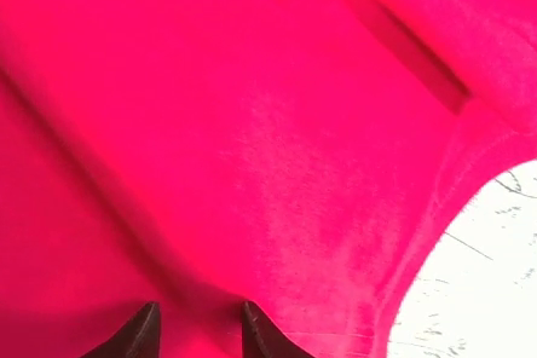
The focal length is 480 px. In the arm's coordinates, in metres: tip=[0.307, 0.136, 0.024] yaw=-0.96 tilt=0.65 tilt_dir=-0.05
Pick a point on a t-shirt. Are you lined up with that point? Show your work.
T-shirt: pixel (58, 138)
Spot straight below the gripper: (190, 302)
Error right in the image ≈ -0.035 m
Error up in the image ≈ 0.055 m
Image right, in the arm's axes = (cos(yaw), sin(yaw)) = (cos(-0.96), sin(-0.96)) = (0.574, -0.819)
Image up, in the arm's axes = (-sin(yaw), cos(yaw)) = (0.819, 0.574)
Move = error right × image right + error up × image up = -0.035 × (0.574, -0.819) + 0.055 × (0.819, 0.574) = (0.025, 0.060) m
Goal = tip + move = (0.307, 0.136) + (0.025, 0.060) = (0.332, 0.196) m
Length of the move = √(0.025² + 0.060²) = 0.065 m
Lined up (within 0.02 m)? 0.065 ≥ 0.02, so no
